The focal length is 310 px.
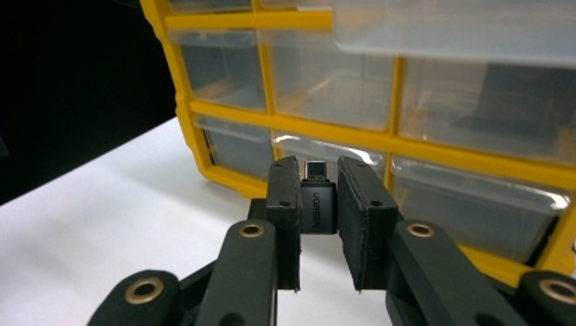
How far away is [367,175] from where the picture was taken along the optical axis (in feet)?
0.277

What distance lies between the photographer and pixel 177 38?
314 mm

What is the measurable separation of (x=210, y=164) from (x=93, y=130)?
3.775ft

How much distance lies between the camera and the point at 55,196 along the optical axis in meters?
0.443

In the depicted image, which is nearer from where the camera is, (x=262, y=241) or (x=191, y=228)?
(x=262, y=241)

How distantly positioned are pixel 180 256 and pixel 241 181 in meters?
0.113

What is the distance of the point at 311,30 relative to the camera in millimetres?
232

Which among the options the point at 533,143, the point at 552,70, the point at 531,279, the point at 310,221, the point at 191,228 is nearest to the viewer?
the point at 531,279

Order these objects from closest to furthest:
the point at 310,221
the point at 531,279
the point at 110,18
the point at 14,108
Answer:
1. the point at 531,279
2. the point at 310,221
3. the point at 14,108
4. the point at 110,18

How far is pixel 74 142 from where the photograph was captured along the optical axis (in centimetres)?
125.1

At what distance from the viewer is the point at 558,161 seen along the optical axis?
0.188m

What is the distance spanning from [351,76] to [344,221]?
0.179 metres

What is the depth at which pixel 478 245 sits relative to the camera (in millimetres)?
253

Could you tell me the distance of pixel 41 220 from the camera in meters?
0.400

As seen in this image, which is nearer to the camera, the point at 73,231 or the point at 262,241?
the point at 262,241

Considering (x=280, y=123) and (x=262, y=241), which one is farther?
(x=280, y=123)

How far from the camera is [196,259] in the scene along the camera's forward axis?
0.315m

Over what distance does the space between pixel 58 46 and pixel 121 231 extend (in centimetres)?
112.4

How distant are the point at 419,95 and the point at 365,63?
0.152 feet

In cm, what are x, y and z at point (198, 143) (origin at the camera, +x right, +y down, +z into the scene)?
(-11.6, -2.5, 39.5)

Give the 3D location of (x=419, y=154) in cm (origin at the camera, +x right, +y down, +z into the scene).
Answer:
(10.1, -0.6, 23.2)

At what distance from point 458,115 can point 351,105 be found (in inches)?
3.19

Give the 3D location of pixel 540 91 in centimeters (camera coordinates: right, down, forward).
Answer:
(14.8, -4.2, 17.6)
